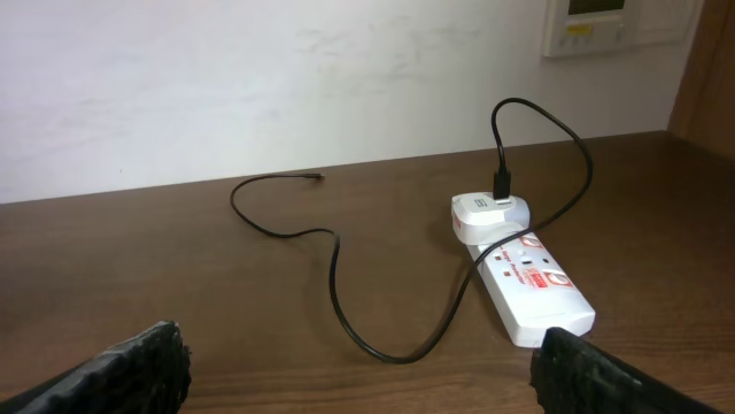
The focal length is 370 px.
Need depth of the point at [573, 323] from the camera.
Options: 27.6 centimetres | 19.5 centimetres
27.6 centimetres
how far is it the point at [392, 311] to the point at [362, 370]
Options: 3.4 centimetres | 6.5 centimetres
6.5 centimetres
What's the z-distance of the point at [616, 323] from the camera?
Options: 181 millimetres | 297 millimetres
297 millimetres
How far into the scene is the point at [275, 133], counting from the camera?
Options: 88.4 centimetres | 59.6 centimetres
59.6 centimetres
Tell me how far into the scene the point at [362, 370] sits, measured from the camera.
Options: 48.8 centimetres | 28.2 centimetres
28.2 centimetres
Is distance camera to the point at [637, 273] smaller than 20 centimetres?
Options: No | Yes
No
